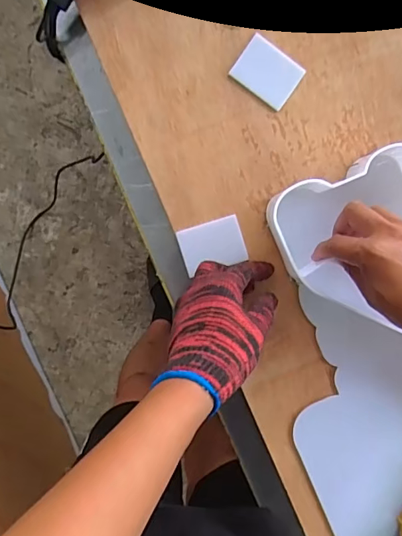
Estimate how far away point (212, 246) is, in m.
0.469
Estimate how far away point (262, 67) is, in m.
0.461
